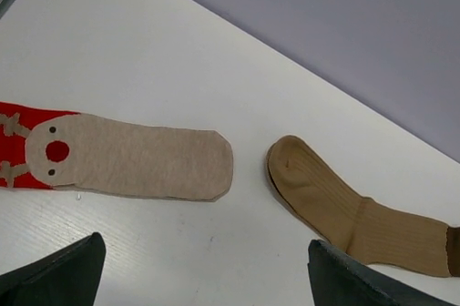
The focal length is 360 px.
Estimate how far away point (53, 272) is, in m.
0.105
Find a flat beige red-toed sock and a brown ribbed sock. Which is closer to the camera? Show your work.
Flat beige red-toed sock: at (138, 161), depth ≈ 36.9 cm
Brown ribbed sock: at (339, 216), depth ≈ 42.9 cm
Compare the depths: 36.9 < 42.9
Closer to the camera: flat beige red-toed sock
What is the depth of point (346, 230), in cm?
42.8
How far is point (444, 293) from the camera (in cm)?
46.5
